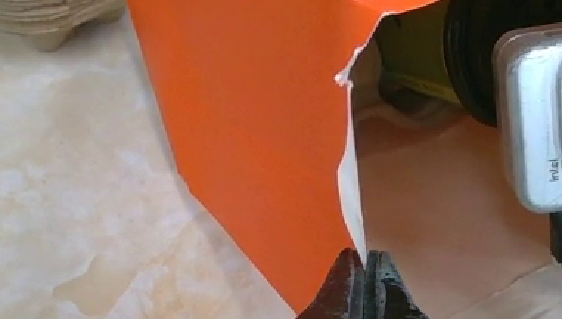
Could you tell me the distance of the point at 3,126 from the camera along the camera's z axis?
1.289ft

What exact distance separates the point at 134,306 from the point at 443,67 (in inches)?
7.97

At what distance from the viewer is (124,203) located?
14.80 inches

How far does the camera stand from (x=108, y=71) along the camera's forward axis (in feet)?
1.372

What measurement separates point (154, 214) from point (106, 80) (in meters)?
0.097

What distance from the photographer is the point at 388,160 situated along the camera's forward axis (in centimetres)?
38.7

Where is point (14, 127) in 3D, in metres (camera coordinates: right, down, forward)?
(-0.153, -0.018, 0.393)

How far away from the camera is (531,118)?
0.461 feet

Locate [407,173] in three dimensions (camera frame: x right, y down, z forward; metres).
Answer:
(0.078, 0.009, 0.383)

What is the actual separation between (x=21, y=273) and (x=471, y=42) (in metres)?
0.258

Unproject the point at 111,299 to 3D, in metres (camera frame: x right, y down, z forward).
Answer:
(-0.088, 0.074, 0.349)

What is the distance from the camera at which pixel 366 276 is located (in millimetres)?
124

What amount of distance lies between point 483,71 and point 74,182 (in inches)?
9.25

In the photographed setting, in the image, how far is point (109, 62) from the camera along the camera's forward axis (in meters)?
0.421

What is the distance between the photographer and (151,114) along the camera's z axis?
1.330 feet

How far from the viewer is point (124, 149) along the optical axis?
1.286ft

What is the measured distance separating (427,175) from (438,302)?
7.9 cm

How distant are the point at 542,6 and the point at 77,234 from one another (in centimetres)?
26.6
